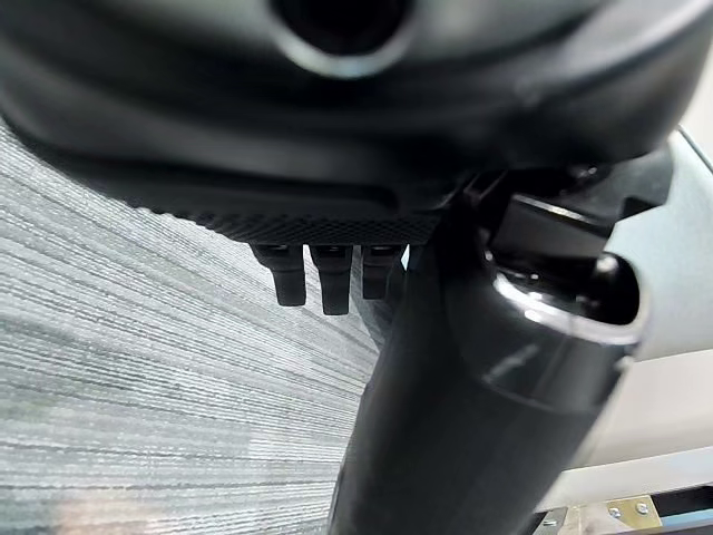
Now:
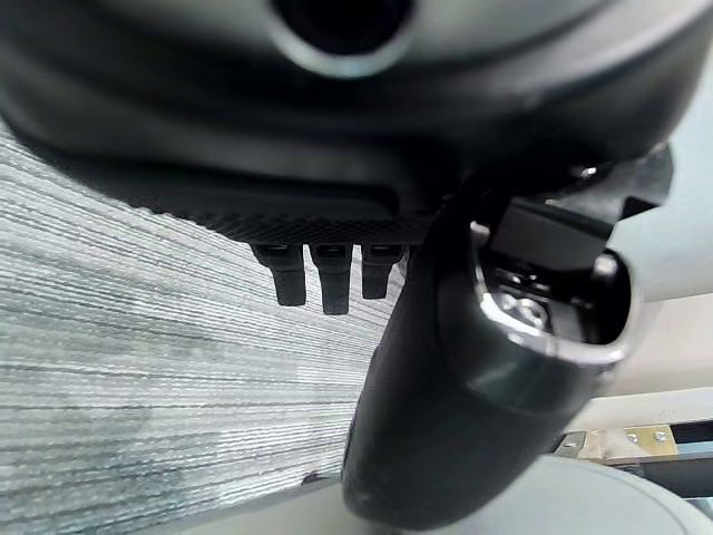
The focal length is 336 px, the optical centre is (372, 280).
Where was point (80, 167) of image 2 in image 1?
on the gripper
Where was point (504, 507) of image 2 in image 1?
out of view
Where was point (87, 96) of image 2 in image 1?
on the gripper
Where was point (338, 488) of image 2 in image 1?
out of view
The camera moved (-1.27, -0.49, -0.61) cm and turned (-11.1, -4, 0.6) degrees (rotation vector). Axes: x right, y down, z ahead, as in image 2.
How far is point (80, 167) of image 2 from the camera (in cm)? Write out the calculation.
Match in image 1: it moves with the camera, so can't triangulate
Depth: about 5.5 cm
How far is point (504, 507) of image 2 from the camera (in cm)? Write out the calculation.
Match in image 1: out of view, so can't triangulate
Depth: about 9.4 cm
